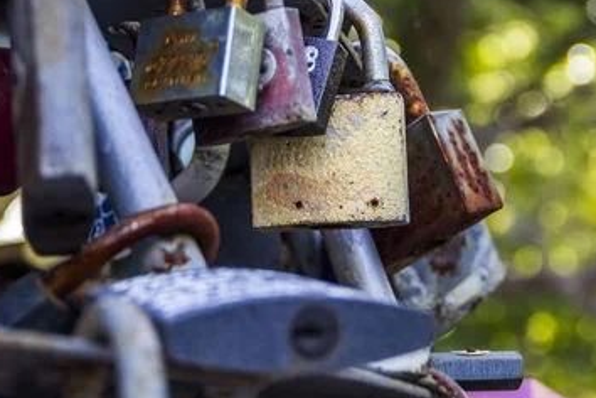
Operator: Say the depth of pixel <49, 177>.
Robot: 47.7 centimeters
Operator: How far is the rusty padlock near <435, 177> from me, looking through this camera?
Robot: 65.1 centimeters
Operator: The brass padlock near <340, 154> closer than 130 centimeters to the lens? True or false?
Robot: true
